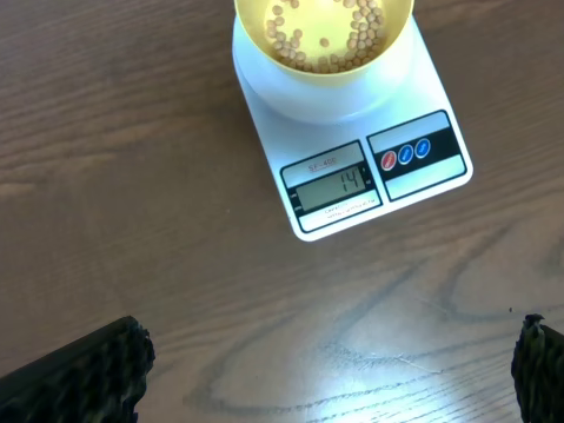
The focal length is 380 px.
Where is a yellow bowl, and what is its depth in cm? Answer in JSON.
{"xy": [322, 17], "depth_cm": 29.3}
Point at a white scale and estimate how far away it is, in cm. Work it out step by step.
Pixel: (365, 147)
Endpoints: (259, 135), (434, 72)
Apparent size = √((434 - 259)² + (135 - 72)²) = 186 px
Real size ≈ 14.9 cm
Depth = focal length · real size / apparent size = 380 · 14.9 / 186 = 30.4 cm
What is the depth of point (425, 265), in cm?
31.5
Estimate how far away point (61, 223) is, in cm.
32.2
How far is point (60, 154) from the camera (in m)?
0.328
